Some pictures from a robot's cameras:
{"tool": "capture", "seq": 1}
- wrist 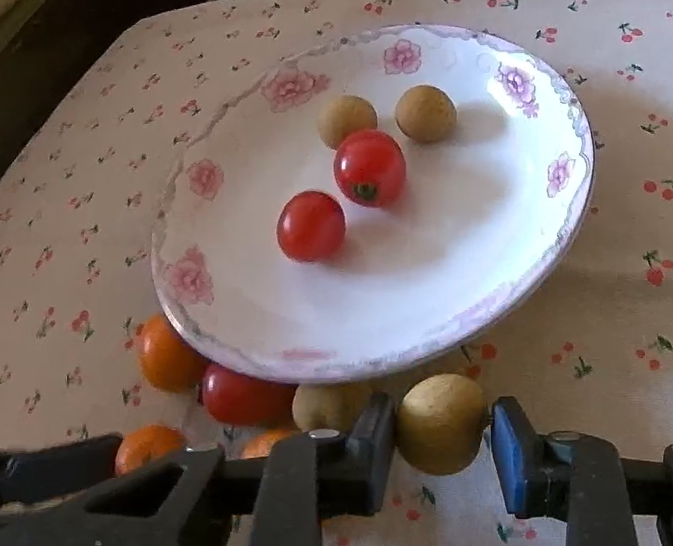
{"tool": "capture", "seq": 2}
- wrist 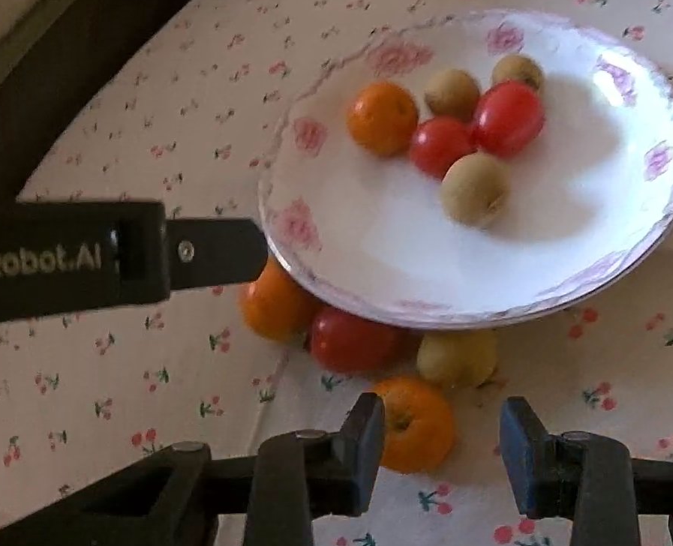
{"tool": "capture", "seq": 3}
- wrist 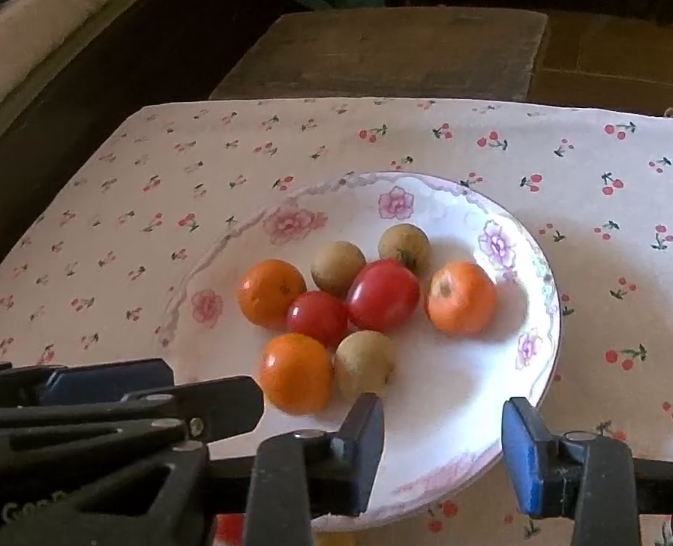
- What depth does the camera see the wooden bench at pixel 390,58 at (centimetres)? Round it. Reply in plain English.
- From where the picture was taken, the wooden bench at pixel 390,58 is about 44 cm away.
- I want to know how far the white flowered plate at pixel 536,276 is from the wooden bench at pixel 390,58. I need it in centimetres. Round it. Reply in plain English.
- The straight-line distance between the white flowered plate at pixel 536,276 and the wooden bench at pixel 390,58 is 28 cm.
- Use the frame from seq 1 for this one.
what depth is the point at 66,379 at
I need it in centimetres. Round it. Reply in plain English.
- The camera's distance to the point at 66,379 comes out to 25 cm.
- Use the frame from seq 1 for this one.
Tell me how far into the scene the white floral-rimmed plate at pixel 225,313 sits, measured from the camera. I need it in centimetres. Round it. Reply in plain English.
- From where the picture was taken, the white floral-rimmed plate at pixel 225,313 is about 21 cm away.
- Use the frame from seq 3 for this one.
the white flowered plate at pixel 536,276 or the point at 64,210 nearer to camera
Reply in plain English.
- Comparing the white flowered plate at pixel 536,276 and the point at 64,210, the smaller distance from the camera belongs to the white flowered plate at pixel 536,276.
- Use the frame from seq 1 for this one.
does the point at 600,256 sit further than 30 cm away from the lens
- no
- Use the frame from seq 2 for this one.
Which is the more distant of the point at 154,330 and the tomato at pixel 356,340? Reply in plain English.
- Ranking the point at 154,330 and the tomato at pixel 356,340 by depth, the farther comes out as the point at 154,330.
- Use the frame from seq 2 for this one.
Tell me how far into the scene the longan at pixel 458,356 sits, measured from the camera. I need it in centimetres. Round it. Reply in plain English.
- Along the camera's viewing axis, the longan at pixel 458,356 is 18 cm out.
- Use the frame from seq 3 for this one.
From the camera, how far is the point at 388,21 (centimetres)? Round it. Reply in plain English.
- The point at 388,21 has a depth from the camera of 48 cm.
